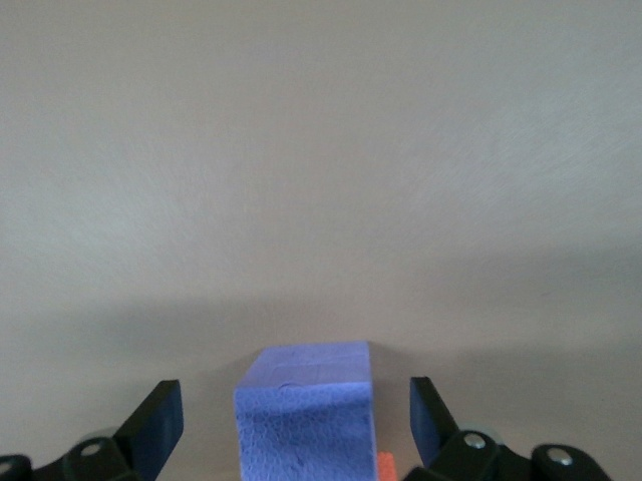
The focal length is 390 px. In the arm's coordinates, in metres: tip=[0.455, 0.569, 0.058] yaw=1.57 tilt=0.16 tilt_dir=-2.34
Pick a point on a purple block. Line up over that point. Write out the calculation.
Purple block: at (306, 411)
Going straight down, the gripper lands at: (297, 383)
Offset right in the picture ≈ 0.006 m
Offset up in the picture ≈ -0.005 m
Picture right, in the arm's axes = (cos(yaw), sin(yaw)) = (cos(1.57), sin(1.57)) = (0.001, 1.000)
Picture up, in the arm's axes = (-sin(yaw), cos(yaw)) = (-1.000, 0.001)
Move = offset right × picture right + offset up × picture up = 0.006 × (0.001, 1.000) + (-0.005) × (-1.000, 0.001) = (0.005, 0.006) m
Goal = tip + move = (0.455, 0.569) + (0.005, 0.006) = (0.460, 0.575) m
Distance to move = √(0.005² + 0.006²) = 0.008 m
Lined up already (within 0.02 m)? 0.008 < 0.02, so yes
